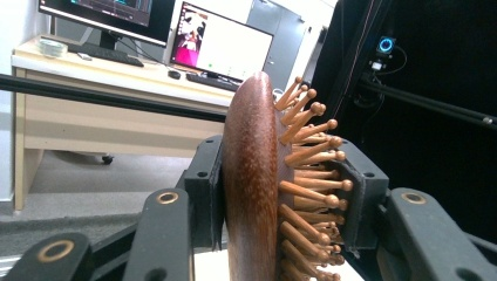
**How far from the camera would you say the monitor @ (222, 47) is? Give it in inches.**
About 63.4 inches

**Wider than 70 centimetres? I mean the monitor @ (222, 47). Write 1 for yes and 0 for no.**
0

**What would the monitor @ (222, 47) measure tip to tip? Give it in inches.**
About 23.4 inches

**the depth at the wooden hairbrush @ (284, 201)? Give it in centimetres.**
About 8.6 centimetres

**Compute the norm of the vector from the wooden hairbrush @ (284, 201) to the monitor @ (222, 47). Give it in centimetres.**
About 165.2 centimetres

